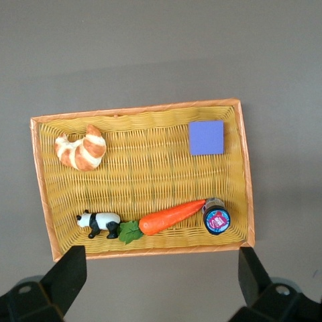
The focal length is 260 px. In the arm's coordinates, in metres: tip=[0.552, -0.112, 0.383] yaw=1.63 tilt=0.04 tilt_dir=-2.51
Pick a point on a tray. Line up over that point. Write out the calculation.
Tray: at (43, 195)
Going straight down, the gripper lands at: (178, 184)
Gap right in the picture ≈ -0.255 m
Gap up in the picture ≈ -0.010 m
Picture right, in the arm's axes = (cos(yaw), sin(yaw)) = (cos(1.63), sin(1.63)) = (-0.059, 0.998)
Picture up, in the arm's axes = (-sin(yaw), cos(yaw)) = (-0.998, -0.059)
Move = gap right × picture right + gap up × picture up = -0.255 × (-0.059, 0.998) + (-0.010) × (-0.998, -0.059) = (0.025, -0.254) m
Goal = tip + move = (0.552, -0.112) + (0.025, -0.254) = (0.577, -0.366) m
Distance to move = √(0.025² + (-0.254)²) = 0.255 m
Lined up to begin with (within 0.02 m)? 0.255 ≥ 0.02, so no
